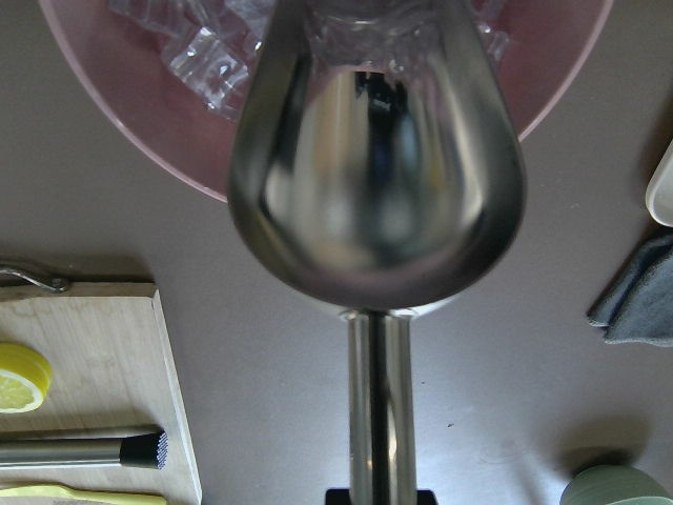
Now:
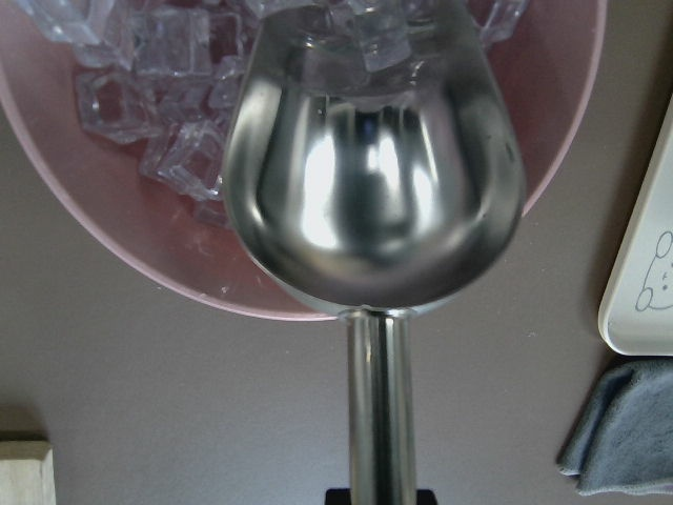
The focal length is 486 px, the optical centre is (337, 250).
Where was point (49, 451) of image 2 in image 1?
[156, 291]
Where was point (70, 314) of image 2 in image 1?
[158, 186]
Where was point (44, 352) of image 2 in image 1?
[142, 217]
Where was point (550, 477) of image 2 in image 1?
[579, 326]
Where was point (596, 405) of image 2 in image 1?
[633, 270]
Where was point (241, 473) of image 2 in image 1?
[305, 311]
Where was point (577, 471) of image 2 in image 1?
[606, 324]
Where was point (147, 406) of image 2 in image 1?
[227, 259]
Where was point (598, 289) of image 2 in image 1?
[652, 163]
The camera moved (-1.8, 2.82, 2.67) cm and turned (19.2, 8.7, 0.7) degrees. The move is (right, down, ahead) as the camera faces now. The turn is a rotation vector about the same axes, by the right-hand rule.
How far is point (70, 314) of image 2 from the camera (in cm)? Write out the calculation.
In image 1: (158, 186)
Lens distortion: small
Corrected for the turn = (158, 186) rotated by (-19.2, -8.7, -0.7) degrees = (65, 355)
Shift in y = 355 - 314 = 41 px
Pixels from centre = 355 - 250 = 105 px
Depth = (focal length × move down - pixels from centre × move ahead) / shift = (486 × 2.82 - 105 × 2.67) / 41 = (1370.52 - 280.35) / 41 = 1090.17 / 41 = 26.6 cm
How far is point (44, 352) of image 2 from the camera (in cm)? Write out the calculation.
In image 1: (142, 217)
Lens distortion: small
Corrected for the turn = (142, 217) rotated by (-19.2, -8.7, -0.7) degrees = (41, 391)
Shift in y = 391 - 352 = 39 px
Pixels from centre = 391 - 250 = 141 px
Depth = (focal length × move down - pixels from centre × move ahead) / shift = (486 × 2.82 - 141 × 2.67) / 39 = (1370.52 - 376.47) / 39 = 994.05 / 39 = 25.5 cm
